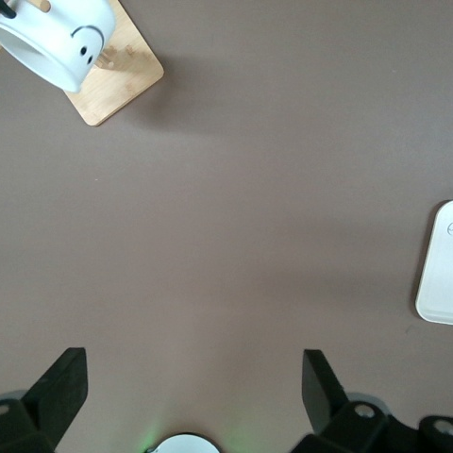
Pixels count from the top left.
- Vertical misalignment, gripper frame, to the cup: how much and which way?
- Up: 8.7 in.
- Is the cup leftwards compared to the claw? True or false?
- True.
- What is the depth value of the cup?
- 13.3 in.
